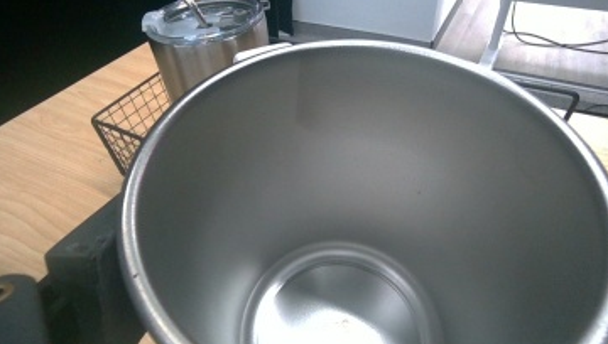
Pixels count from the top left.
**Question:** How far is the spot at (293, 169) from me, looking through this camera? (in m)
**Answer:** 0.1 m

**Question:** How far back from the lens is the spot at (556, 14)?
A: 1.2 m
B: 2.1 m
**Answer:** B

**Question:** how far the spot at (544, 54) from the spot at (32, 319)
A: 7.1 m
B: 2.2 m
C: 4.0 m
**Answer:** B

